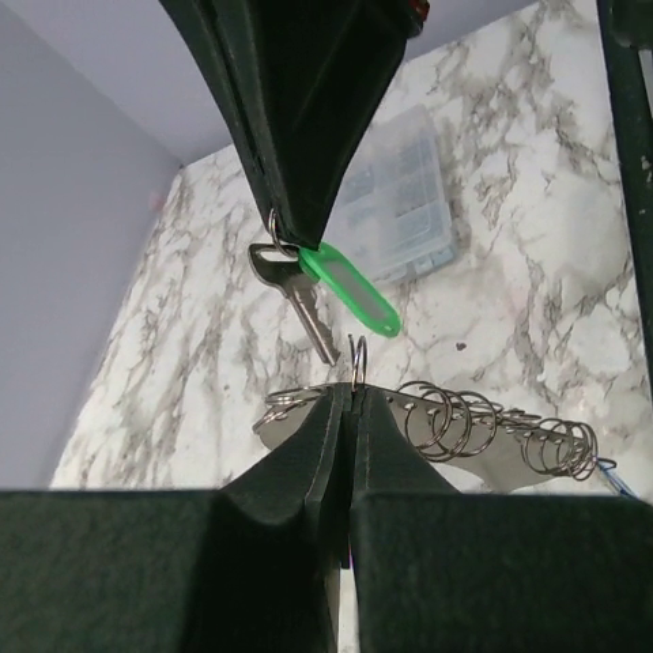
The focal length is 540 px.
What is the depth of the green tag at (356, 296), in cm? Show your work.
Physical span ~ 4.4 cm
Edge pixels: (309, 249), (396, 335)
Span in pixels = sqrt((396 - 309)**2 + (335 - 249)**2) = 122 px
Distance = focal length * physical span / span in pixels = 540 * 4.4 / 122 = 19.5 cm
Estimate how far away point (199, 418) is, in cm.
58.5
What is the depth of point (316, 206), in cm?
18.5
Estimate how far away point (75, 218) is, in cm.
78.3
